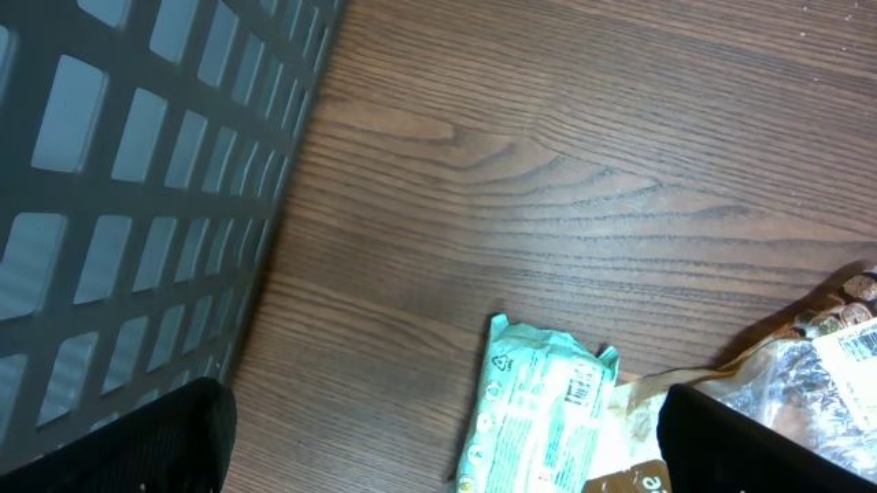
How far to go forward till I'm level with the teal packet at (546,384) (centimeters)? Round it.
About 13 centimeters
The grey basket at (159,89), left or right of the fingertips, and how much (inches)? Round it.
Left by 3 inches
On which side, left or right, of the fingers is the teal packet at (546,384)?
Right
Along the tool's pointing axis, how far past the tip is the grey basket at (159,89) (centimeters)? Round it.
About 7 centimeters
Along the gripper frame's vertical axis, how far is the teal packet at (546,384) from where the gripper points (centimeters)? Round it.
Down by 11 centimeters
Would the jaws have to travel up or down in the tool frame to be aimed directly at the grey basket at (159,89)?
Up
